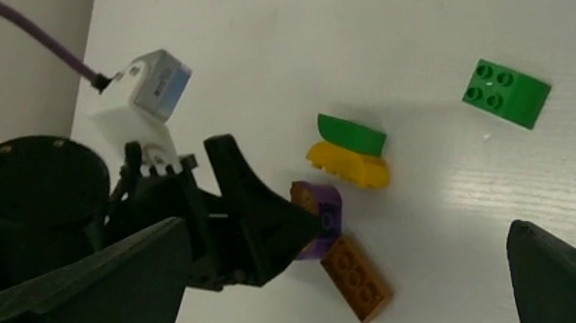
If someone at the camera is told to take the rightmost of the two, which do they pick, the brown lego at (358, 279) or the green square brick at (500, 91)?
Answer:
The green square brick
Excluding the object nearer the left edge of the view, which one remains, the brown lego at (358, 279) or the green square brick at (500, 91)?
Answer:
The green square brick
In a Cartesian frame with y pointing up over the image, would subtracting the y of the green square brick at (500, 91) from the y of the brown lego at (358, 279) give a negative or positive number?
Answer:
Negative
